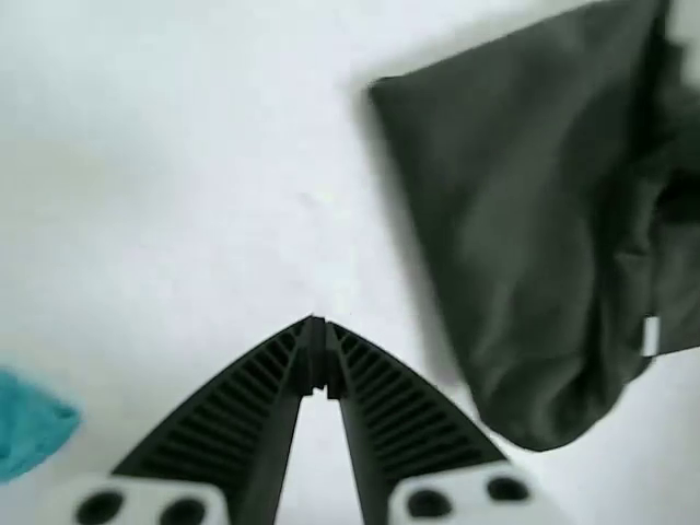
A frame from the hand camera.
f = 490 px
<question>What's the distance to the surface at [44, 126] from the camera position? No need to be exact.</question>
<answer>20 cm from the camera.</answer>
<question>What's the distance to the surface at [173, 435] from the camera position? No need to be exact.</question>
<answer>9 cm from the camera.</answer>
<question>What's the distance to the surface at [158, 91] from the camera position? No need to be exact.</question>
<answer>20 cm from the camera.</answer>
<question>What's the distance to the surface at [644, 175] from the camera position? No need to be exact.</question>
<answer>20 cm from the camera.</answer>
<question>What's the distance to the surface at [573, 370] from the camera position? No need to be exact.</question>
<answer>23 cm from the camera.</answer>
